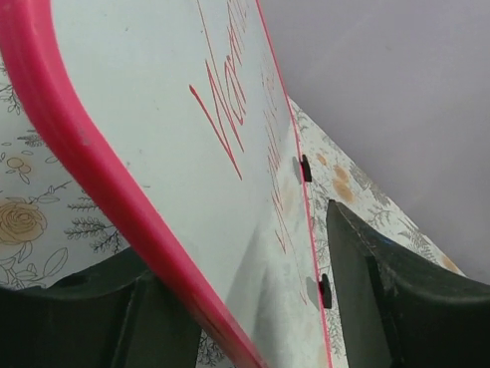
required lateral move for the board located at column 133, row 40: Left.
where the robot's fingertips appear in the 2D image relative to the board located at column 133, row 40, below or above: Below.
